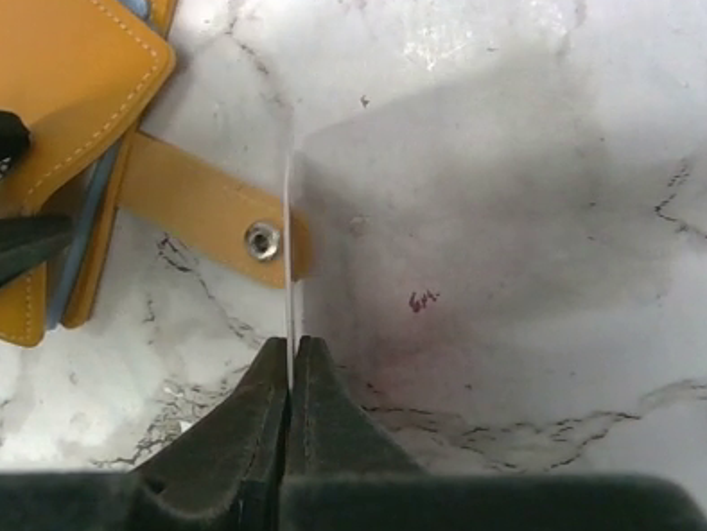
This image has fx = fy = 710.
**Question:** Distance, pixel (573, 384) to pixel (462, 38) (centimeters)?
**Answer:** Around 7.2 cm, point to point.

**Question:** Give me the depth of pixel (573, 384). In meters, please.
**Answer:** Maybe 0.142 m.

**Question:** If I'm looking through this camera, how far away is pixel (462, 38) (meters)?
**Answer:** 0.138 m, roughly.

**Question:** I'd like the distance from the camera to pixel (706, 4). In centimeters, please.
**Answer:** It's roughly 11.8 cm from the lens.

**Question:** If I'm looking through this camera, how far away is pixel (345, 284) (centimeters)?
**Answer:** I'd say 16.1 cm.

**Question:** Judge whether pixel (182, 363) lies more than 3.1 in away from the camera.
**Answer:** yes

